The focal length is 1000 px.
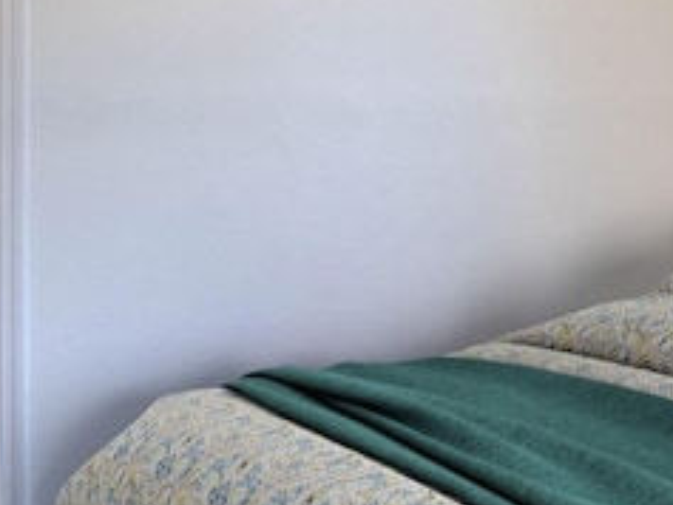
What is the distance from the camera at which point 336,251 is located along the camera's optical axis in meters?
2.79

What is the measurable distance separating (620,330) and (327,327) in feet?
2.57

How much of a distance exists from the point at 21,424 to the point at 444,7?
5.27 feet

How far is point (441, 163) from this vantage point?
2.92m

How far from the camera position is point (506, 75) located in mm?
2999

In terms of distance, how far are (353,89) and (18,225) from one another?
989 millimetres

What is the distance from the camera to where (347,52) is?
273 centimetres

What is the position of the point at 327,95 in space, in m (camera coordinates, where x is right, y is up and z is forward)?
(-0.02, 0.43, 2.71)

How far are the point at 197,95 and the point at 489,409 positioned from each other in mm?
1089

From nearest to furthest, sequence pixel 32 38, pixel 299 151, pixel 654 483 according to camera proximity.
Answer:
1. pixel 654 483
2. pixel 32 38
3. pixel 299 151

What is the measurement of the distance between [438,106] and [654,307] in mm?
836

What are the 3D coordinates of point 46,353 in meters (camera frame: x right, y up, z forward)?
(-0.70, -0.24, 2.39)

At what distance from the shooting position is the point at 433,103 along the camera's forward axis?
2.88 meters

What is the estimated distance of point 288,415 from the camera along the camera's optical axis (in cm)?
192

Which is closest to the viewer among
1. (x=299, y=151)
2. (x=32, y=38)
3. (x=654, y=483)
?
(x=654, y=483)

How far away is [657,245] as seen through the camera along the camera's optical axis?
3356mm

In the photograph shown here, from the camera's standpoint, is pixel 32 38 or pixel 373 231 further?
pixel 373 231

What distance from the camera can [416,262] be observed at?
9.60 ft

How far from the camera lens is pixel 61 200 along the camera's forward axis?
236 centimetres

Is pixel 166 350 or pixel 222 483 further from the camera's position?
pixel 166 350

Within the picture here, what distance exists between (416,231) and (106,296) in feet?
3.04

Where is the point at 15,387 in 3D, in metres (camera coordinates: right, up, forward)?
(-0.76, -0.32, 2.36)

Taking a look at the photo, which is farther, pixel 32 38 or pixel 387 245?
pixel 387 245
